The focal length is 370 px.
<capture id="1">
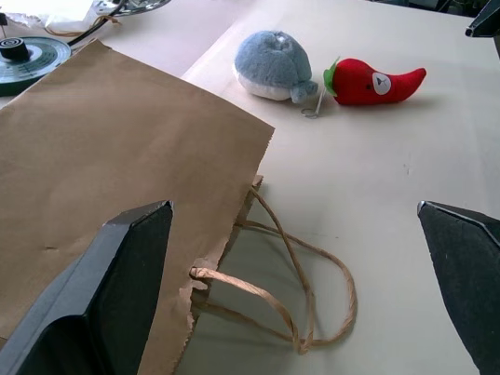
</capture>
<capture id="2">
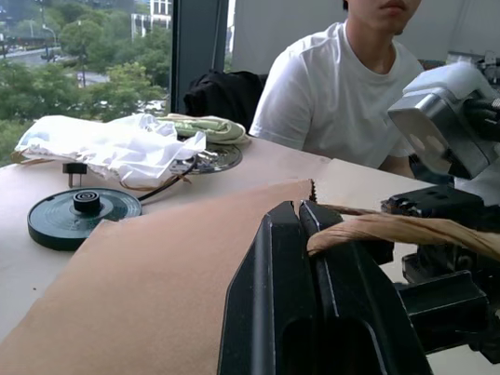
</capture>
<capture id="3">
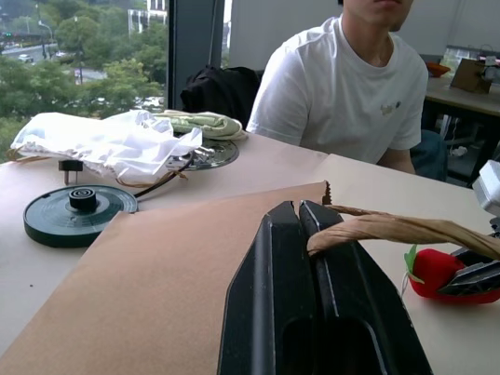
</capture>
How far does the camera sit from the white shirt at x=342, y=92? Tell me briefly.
Close to 81.6 cm.
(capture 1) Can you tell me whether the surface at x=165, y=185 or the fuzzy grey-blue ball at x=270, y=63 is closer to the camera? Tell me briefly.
Looks like the surface at x=165, y=185.
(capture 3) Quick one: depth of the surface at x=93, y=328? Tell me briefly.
Estimated at 15.8 cm.
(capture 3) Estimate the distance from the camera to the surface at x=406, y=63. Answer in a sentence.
Its depth is about 83.2 cm.
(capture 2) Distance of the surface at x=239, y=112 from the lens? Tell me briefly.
Approximately 99.2 cm.
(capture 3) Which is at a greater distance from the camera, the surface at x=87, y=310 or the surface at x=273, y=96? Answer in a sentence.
I think the surface at x=273, y=96.
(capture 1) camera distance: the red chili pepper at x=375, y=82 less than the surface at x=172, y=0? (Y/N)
Y
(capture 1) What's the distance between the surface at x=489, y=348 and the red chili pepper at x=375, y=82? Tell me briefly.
approx 34.6 cm
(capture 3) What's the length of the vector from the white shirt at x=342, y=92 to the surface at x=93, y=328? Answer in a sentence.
I'd say 76.3 cm.
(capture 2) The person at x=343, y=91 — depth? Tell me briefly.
81.6 cm.
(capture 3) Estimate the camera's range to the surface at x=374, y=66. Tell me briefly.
Somewhere near 80.3 cm.
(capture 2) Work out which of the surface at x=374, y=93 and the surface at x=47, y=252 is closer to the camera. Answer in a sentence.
The surface at x=47, y=252 is the nearer one.
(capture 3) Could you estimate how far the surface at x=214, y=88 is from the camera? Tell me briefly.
Maybe 94.8 cm.
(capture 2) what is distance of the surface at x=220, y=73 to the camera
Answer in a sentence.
I'd say 100.4 cm.
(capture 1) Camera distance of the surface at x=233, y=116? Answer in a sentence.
The surface at x=233, y=116 sits about 26.4 cm away.
